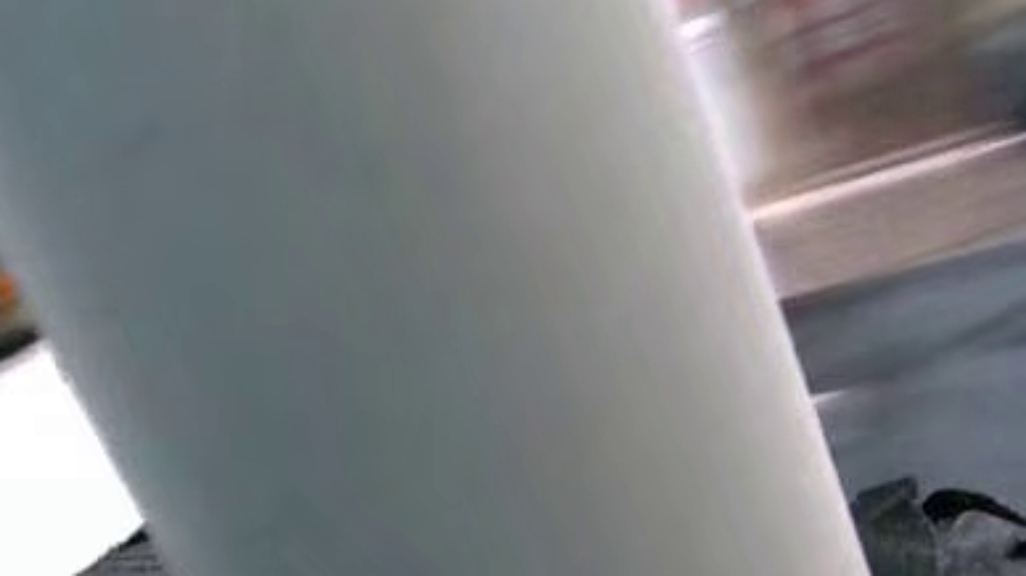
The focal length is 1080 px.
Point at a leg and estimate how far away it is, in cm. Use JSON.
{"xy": [408, 334], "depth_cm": 5.5}
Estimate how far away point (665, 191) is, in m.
0.062
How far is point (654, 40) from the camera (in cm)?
6.3
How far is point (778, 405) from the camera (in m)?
0.065
